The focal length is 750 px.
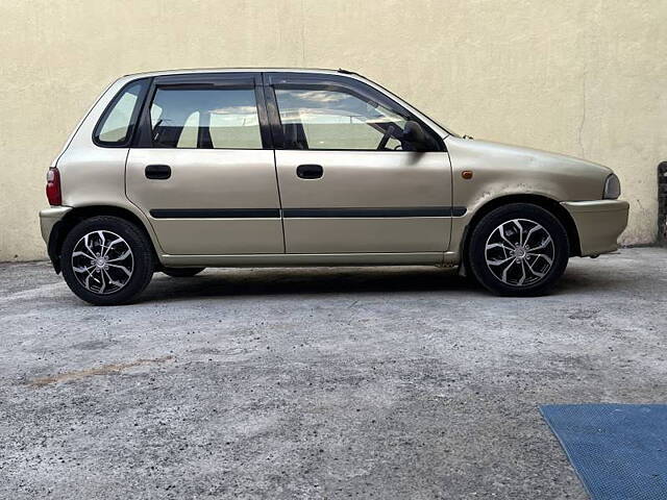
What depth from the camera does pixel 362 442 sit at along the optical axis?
276cm

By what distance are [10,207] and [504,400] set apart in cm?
723

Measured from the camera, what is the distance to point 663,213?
825 centimetres

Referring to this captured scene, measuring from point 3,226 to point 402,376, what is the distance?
22.1ft

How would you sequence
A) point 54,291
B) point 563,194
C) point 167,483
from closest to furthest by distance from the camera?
point 167,483
point 563,194
point 54,291

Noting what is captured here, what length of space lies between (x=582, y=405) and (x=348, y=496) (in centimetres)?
122

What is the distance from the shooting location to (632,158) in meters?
8.42

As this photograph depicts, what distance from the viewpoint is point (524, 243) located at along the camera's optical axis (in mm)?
5340

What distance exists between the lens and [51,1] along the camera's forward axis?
28.0 feet

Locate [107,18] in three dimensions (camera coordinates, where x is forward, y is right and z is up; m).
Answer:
(8.54, -2.58, 2.65)

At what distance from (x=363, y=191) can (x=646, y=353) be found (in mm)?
2288

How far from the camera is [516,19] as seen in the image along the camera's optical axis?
8359mm

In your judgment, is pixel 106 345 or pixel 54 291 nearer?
pixel 106 345

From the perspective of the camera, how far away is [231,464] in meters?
2.60

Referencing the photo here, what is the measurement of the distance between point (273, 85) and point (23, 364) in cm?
269

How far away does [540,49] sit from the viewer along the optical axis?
27.5 ft

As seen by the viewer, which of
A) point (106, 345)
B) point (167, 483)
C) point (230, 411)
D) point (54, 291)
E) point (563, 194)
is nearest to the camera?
point (167, 483)

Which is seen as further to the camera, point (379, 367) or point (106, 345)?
point (106, 345)

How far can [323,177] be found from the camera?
538cm

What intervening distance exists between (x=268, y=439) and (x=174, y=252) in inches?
116

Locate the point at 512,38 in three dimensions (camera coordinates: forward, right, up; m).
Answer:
(8.38, 2.01, 2.38)

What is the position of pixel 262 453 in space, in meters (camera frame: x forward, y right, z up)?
(2.68, -0.26, -0.73)

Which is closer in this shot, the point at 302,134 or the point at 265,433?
the point at 265,433
